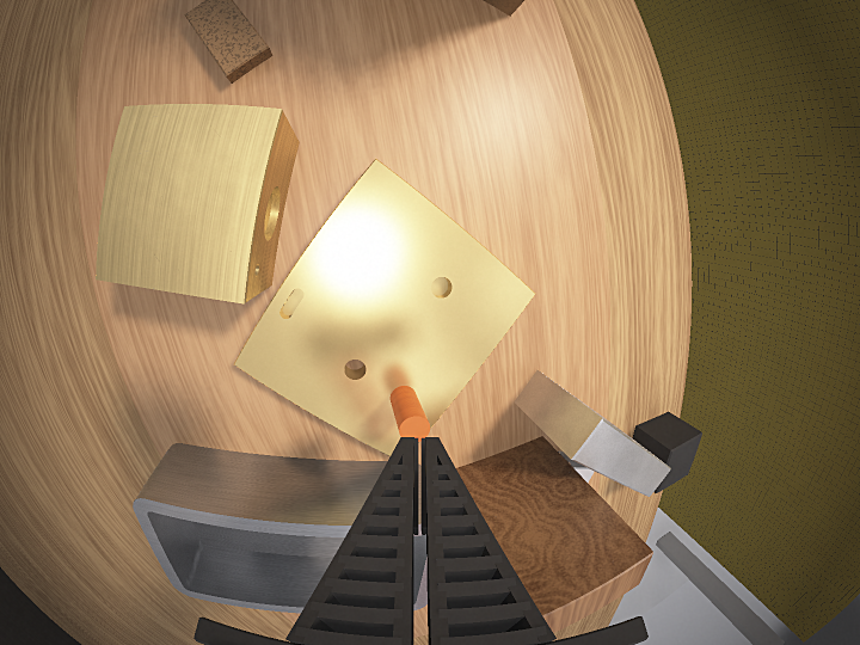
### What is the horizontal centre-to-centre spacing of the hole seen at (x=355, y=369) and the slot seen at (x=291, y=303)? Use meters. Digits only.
0.04

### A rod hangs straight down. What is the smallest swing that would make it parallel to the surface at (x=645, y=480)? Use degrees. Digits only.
90

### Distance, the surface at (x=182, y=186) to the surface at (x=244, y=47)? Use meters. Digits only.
0.08

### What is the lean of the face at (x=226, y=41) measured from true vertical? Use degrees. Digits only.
90

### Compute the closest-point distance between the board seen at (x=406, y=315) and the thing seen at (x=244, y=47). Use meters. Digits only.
0.08

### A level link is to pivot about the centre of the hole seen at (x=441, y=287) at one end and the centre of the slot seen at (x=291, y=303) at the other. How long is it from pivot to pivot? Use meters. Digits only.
0.07

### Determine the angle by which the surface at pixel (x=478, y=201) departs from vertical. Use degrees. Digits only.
90

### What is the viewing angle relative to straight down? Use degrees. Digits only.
19

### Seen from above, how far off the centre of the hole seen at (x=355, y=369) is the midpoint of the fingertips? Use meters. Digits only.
0.02

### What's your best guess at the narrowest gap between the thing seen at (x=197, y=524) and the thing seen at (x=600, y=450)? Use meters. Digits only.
0.07

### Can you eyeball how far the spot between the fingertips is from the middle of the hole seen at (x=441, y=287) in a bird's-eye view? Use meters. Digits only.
0.04

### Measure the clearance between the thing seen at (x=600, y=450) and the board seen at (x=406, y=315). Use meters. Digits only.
0.04

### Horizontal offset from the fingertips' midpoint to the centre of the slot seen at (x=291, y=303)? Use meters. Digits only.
0.06

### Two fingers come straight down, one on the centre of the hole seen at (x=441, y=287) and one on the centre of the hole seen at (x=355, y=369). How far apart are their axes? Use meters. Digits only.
0.05

